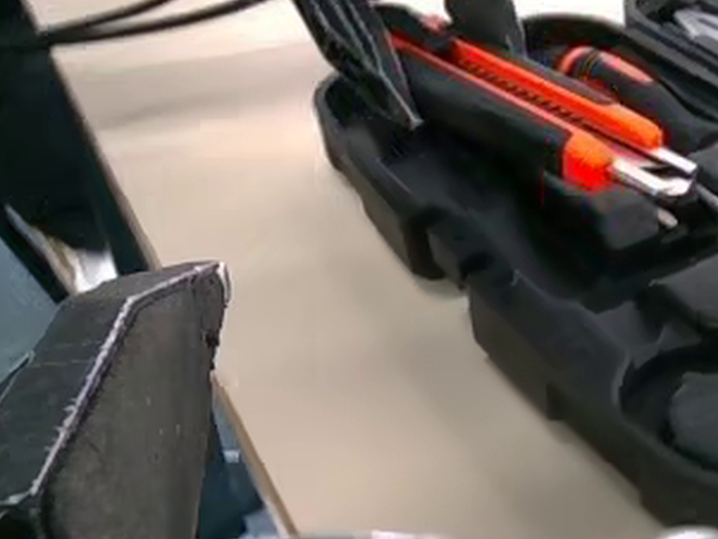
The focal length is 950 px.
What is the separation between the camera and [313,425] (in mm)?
264

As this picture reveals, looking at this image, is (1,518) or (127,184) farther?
(127,184)

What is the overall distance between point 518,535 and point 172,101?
0.256 m

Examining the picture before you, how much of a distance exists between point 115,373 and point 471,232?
219mm

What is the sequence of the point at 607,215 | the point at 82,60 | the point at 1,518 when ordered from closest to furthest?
the point at 1,518 < the point at 607,215 < the point at 82,60

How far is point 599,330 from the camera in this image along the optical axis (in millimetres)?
253

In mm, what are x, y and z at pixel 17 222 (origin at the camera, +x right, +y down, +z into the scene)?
(-370, -53, 1076)

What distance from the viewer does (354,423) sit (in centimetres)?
26.3

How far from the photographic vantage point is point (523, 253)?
0.960 ft

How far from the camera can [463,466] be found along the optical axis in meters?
0.249

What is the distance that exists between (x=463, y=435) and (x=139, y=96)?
0.234 m

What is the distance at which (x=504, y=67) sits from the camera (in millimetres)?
314

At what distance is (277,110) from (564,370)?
0.204 m

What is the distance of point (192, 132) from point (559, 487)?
0.727 ft

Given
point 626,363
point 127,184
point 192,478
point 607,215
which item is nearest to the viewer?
point 192,478

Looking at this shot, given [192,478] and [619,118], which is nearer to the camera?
[192,478]

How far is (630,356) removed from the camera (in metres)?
0.244

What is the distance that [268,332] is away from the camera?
0.967 feet

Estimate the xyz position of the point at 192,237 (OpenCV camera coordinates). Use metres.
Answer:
(-0.057, -0.012, 0.334)

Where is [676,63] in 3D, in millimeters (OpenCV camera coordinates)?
(124, -82, 359)

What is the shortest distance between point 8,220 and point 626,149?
0.930m

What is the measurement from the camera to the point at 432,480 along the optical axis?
0.807 ft

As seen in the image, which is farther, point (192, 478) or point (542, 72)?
point (542, 72)
